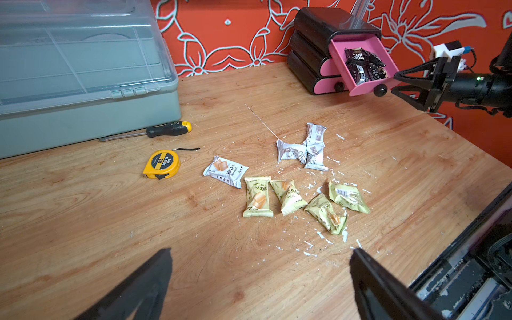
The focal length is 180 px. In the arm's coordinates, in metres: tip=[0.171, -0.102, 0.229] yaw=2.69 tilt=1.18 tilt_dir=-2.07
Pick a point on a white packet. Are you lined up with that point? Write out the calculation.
White packet: pixel (228, 171)
Where the gripper would land if it went straight down: (242, 296)
Error right in the picture: about -0.039 m
Error up in the picture: about 0.191 m
Picture right, in the arm's axes = (cos(yaw), sin(yaw)) = (cos(2.69), sin(2.69)) = (-0.900, 0.436)
Picture up, in the arm's axes = (-sin(yaw), cos(yaw)) = (-0.436, -0.900)
Move = error right * picture right + error up * picture up = -0.039 * (-0.900, 0.436) + 0.191 * (-0.436, -0.900) = (-0.048, -0.189) m
New position = tip + move = (0.171, -0.102) + (-0.048, -0.189) = (0.123, -0.291) m
Distance to move = sqrt((-0.048)^2 + (-0.189)^2) = 0.195 m
Lined up (within 0.02 m)? 0.195 >= 0.02, so no
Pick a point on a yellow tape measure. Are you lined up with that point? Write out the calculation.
Yellow tape measure: pixel (162, 167)
Where the gripper would land if it went straight down: (242, 296)
Error right in the picture: about -0.168 m
Error up in the picture: about 0.191 m
Picture right, in the arm's axes = (cos(yaw), sin(yaw)) = (cos(2.69), sin(2.69)) = (-0.900, 0.436)
Picture up, in the arm's axes = (-sin(yaw), cos(yaw)) = (-0.436, -0.900)
Move = error right * picture right + error up * picture up = -0.168 * (-0.900, 0.436) + 0.191 * (-0.436, -0.900) = (0.068, -0.245) m
New position = tip + move = (0.171, -0.102) + (0.068, -0.245) = (0.239, -0.347) m
Distance to move = sqrt(0.068^2 + (-0.245)^2) = 0.254 m
Lined up (within 0.02 m)? 0.254 >= 0.02, so no
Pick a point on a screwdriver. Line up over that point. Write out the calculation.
Screwdriver: pixel (176, 128)
Where the gripper would land if it went straight down: (242, 296)
Error right in the picture: about -0.170 m
Error up in the picture: about 0.295 m
Picture right, in the arm's axes = (cos(yaw), sin(yaw)) = (cos(2.69), sin(2.69)) = (-0.900, 0.436)
Picture up, in the arm's axes = (-sin(yaw), cos(yaw)) = (-0.436, -0.900)
Move = error right * picture right + error up * picture up = -0.170 * (-0.900, 0.436) + 0.295 * (-0.436, -0.900) = (0.024, -0.340) m
New position = tip + move = (0.171, -0.102) + (0.024, -0.340) = (0.195, -0.442) m
Distance to move = sqrt(0.024^2 + (-0.340)^2) = 0.341 m
Lined up to begin with (within 0.02 m)? 0.341 >= 0.02, so no
